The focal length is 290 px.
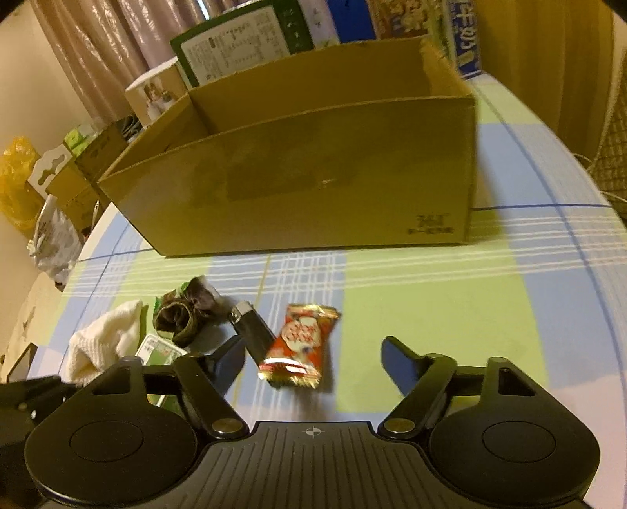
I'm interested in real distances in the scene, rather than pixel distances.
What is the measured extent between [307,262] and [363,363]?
10.7 cm

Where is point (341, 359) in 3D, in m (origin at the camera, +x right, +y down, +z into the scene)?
(0.020, 0.062, 0.200)

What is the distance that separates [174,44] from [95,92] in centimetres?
167.9

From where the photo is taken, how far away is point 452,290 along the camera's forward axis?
0.677ft

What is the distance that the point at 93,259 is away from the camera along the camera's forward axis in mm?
398

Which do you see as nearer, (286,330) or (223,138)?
(223,138)

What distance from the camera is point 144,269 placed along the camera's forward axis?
334 mm

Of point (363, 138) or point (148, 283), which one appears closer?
point (363, 138)

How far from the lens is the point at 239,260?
0.29 meters

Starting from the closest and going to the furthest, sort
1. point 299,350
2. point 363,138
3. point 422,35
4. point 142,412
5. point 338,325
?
point 142,412, point 363,138, point 299,350, point 338,325, point 422,35

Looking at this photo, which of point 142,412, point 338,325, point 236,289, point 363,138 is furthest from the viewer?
point 236,289

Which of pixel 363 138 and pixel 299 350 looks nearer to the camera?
pixel 363 138

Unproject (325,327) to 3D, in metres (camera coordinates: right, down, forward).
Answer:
(0.009, 0.041, 0.211)

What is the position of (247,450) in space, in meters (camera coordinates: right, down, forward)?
(-0.013, 0.036, 0.050)

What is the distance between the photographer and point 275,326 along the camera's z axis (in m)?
0.23

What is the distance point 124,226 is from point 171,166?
0.984ft

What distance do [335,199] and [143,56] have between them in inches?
65.08

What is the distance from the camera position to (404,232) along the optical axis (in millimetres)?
228

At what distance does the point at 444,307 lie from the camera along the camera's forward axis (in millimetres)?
200

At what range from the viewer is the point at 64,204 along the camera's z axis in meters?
0.91

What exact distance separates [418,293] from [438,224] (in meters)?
0.06

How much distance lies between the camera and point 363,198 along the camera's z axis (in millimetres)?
206

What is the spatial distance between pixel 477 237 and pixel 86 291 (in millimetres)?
511
